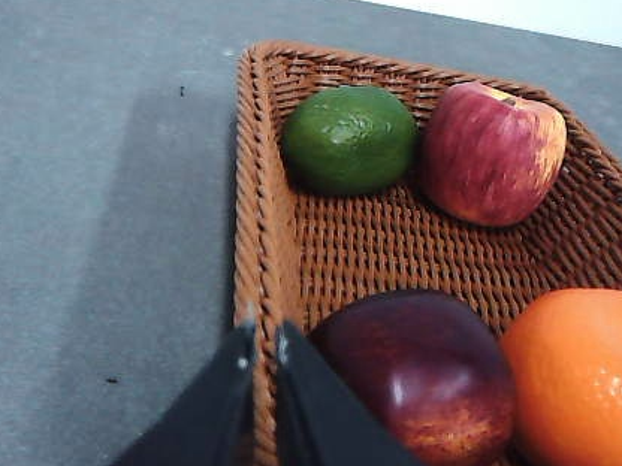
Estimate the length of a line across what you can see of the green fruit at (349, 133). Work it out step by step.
Actual span: about 5.7 cm
Endpoints: (349, 85), (349, 194)
Apparent span = 194 - 85 = 109 px
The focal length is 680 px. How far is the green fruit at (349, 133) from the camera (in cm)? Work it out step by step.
Depth = focal length * actual span / apparent span = 680 * 5.7 / 109 = 35.6 cm
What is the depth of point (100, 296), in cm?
29.0
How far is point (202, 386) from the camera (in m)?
0.101
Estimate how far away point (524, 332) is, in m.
0.238
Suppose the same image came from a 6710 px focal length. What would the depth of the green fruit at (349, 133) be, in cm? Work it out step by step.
Depth = focal length * actual span / apparent span = 6710 * 5.7 / 109 = 350.9 cm
